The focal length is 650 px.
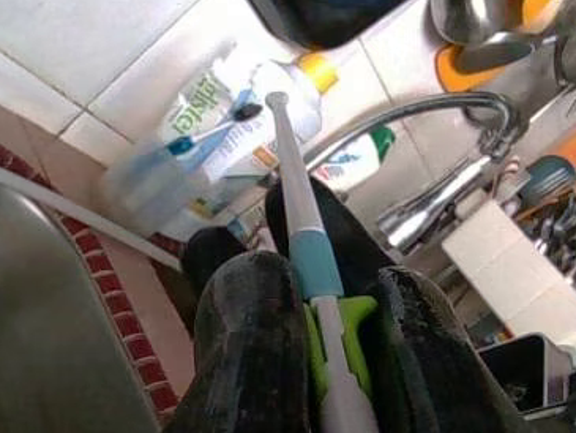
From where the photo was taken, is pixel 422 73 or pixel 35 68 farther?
pixel 422 73

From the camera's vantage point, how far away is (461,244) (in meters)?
0.850

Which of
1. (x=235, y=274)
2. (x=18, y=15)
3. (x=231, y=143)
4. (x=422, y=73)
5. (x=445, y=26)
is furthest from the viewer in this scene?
(x=422, y=73)

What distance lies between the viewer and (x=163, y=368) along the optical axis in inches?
16.81

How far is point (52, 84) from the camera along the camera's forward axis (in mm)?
508

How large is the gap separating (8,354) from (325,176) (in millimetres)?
408

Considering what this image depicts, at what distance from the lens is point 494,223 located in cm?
82.9

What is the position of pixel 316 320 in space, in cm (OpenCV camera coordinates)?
(0.4, 1.4, 8.6)

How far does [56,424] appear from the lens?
16.41 inches

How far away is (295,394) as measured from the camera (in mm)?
65

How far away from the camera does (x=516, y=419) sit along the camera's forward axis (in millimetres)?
64

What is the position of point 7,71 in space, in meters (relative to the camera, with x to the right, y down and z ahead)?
(-0.209, -0.107, 0.478)

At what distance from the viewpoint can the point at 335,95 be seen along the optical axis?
71.9 centimetres

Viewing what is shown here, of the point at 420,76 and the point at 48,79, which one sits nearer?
the point at 48,79

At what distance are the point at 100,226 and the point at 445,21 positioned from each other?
414 millimetres

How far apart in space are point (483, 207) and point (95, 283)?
560 millimetres

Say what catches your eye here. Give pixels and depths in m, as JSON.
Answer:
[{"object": "teal-and-green grip", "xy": [329, 335], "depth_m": 0.082}]

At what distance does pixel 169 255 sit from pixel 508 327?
468mm
